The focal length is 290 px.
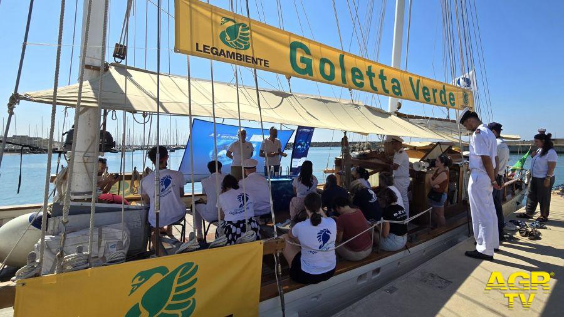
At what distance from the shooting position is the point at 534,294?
2.84 meters

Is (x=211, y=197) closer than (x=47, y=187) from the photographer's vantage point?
No

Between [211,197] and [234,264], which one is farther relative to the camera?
[211,197]

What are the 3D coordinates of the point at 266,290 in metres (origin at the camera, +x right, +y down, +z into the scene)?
(-0.13, 1.14, 2.49)

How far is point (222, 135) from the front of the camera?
7.37m

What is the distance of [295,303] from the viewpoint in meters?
2.60

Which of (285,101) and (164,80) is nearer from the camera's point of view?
(164,80)

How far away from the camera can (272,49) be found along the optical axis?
2475 millimetres

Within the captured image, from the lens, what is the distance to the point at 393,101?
877 centimetres

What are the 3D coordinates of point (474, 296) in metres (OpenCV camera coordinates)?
(1.86, 1.33, 2.78)

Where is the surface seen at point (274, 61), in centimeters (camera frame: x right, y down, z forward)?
(-6, -84, 248)

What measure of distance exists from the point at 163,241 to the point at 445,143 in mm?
6335

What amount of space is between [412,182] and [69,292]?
5.13 meters

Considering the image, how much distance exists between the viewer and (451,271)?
331 centimetres

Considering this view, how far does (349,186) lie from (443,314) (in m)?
2.63

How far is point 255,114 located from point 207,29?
218 cm

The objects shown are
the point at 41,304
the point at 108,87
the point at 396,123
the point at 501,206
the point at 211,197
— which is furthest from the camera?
the point at 396,123

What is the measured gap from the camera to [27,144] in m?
2.96

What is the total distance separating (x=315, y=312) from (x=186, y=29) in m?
2.68

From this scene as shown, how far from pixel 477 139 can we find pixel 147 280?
12.5 feet

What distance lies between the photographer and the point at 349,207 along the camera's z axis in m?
3.05

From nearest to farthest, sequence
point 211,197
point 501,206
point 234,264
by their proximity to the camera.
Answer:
point 234,264 < point 211,197 < point 501,206

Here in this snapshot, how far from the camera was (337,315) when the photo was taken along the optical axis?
2490mm
